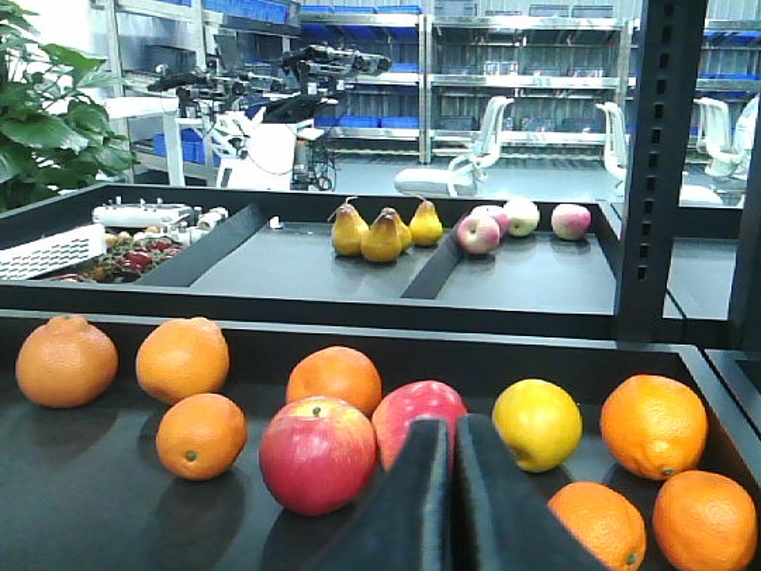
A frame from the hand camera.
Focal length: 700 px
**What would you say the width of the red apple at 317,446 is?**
About 0.093 m.

